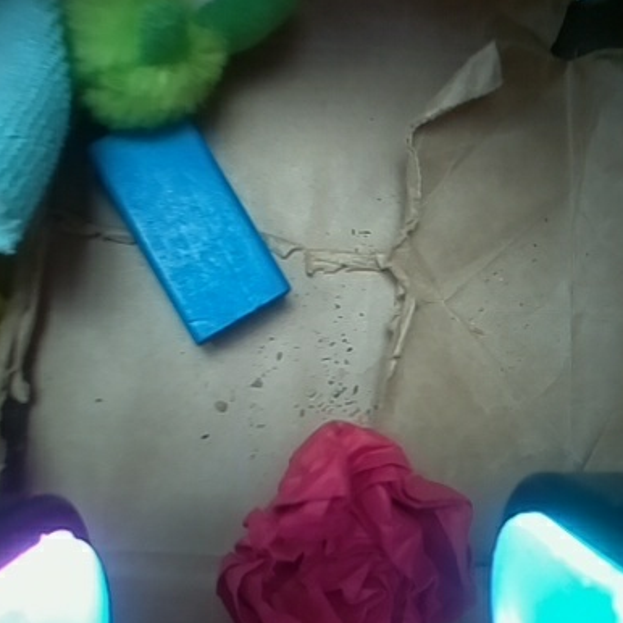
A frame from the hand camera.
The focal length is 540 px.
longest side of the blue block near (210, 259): 58 mm.
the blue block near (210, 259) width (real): 29 mm.
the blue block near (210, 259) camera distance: 143 mm.
